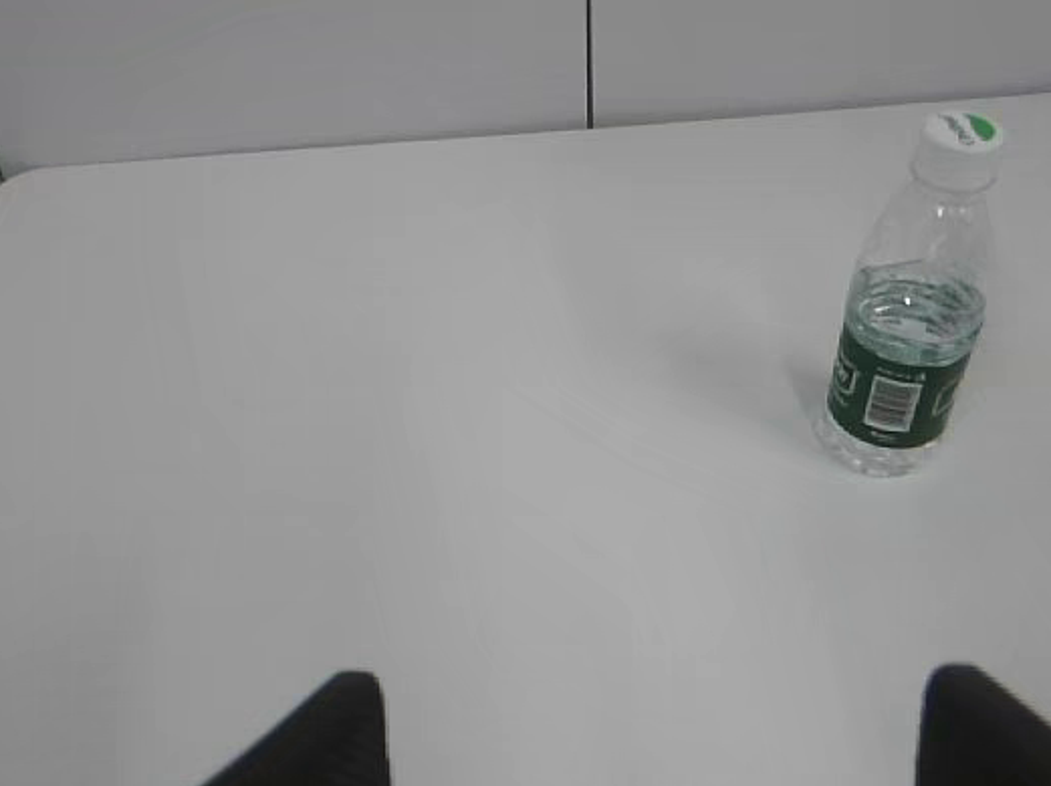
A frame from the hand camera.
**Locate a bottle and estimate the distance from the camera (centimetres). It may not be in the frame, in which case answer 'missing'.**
column 904, row 333, 41.9 centimetres

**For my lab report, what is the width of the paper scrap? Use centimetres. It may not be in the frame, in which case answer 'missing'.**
missing

